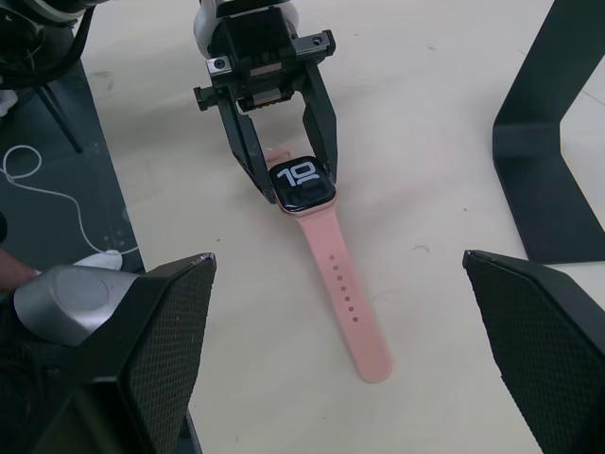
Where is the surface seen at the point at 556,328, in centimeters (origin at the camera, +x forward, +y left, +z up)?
(6.5, -4.5, -1.7)

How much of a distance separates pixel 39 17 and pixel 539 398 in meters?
0.335

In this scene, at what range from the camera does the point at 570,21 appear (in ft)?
0.685

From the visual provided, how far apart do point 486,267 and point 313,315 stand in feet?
0.483

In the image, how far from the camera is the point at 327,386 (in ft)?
0.673

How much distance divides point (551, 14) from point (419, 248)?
0.153 m

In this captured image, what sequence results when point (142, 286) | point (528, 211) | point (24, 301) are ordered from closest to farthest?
point (142, 286) → point (528, 211) → point (24, 301)

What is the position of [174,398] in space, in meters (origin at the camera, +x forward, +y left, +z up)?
(0.071, 0.025, -0.032)

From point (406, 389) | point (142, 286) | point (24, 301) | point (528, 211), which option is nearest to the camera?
point (142, 286)

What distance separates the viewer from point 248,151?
217 mm

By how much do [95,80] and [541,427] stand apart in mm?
444

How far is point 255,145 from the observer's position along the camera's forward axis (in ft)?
0.716

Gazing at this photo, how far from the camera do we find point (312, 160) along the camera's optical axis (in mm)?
224

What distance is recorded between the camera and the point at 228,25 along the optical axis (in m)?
0.202

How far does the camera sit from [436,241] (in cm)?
24.9

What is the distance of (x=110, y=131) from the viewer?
1.097 feet

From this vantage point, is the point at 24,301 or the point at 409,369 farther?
the point at 24,301

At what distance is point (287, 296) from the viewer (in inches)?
9.17

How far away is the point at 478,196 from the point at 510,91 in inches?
2.91

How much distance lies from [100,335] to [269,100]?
212 millimetres

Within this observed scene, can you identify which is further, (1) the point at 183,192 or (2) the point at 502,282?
(1) the point at 183,192

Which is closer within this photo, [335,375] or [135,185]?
[335,375]

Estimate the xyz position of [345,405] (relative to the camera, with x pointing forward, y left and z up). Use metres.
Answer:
(0.200, -0.022, -0.094)
